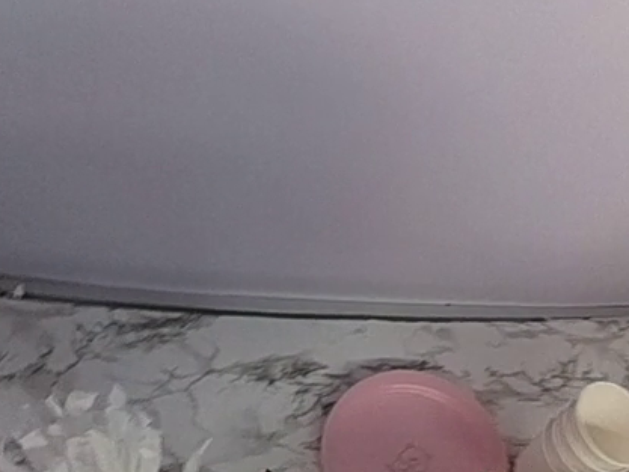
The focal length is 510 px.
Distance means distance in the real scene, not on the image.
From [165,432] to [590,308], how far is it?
0.625 meters

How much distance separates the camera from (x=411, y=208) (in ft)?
1.768

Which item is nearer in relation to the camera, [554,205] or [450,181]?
[450,181]

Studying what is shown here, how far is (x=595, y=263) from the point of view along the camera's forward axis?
0.638 m

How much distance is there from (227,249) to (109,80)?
9.06 inches

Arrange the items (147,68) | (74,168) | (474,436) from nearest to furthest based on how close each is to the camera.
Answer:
(147,68) → (74,168) → (474,436)

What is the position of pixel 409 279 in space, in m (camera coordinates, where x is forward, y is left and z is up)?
(0.625, -0.118, -0.055)

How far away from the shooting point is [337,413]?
0.495m

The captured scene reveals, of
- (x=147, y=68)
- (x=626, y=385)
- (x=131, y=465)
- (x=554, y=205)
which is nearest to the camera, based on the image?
(x=131, y=465)

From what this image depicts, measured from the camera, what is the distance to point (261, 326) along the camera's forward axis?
0.582 metres

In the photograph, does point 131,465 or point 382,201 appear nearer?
point 131,465

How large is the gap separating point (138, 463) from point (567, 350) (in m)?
0.585

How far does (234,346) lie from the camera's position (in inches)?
21.92

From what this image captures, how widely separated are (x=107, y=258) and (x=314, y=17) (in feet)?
1.168

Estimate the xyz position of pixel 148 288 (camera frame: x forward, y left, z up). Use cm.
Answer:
(59.1, 20.0, -6.3)

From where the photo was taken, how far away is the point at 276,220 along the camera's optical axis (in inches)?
21.11

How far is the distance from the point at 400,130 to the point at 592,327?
0.456 metres

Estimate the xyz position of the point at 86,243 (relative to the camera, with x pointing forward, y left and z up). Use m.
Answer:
(0.538, 0.257, -0.008)

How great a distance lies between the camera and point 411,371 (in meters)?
0.541

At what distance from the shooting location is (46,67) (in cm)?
38.9

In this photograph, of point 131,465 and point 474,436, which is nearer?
point 131,465

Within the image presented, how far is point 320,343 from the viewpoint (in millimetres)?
579

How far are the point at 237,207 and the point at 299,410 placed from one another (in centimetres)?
22.1
